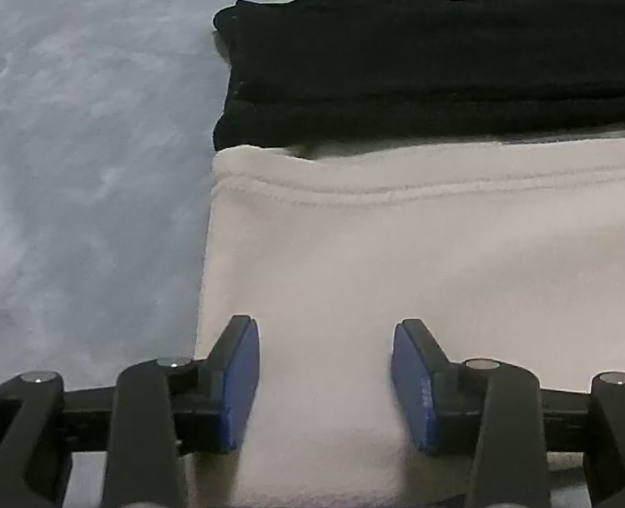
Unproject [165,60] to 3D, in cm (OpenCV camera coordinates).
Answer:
(-7.9, -10.2, 31.3)

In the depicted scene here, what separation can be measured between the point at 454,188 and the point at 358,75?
0.241ft

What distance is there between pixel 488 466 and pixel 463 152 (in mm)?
173

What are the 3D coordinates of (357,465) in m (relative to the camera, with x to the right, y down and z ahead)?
(0.010, 0.048, 0.136)

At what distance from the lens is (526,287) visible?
17.0 cm

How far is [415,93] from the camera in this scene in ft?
0.803

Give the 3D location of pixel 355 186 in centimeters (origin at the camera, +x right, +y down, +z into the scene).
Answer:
(1.5, -2.3, 21.6)

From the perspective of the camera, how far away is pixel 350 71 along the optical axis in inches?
10.10

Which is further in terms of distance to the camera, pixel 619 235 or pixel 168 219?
pixel 168 219

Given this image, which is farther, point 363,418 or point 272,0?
point 272,0

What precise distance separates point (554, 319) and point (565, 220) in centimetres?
4.0

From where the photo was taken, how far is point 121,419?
0.281 ft

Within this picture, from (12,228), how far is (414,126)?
16.1cm

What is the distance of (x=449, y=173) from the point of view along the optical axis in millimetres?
221

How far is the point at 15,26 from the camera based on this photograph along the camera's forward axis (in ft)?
1.218

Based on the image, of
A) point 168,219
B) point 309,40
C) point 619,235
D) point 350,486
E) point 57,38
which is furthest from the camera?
point 57,38

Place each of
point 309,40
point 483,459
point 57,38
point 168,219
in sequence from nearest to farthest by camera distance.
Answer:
1. point 483,459
2. point 168,219
3. point 309,40
4. point 57,38

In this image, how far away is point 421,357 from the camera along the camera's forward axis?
0.119 metres

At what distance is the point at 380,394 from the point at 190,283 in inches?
2.99

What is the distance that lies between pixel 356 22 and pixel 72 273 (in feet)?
0.610

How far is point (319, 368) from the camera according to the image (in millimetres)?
158

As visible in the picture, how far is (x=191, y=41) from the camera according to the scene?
1.086ft

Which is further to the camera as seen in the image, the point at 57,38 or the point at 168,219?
the point at 57,38
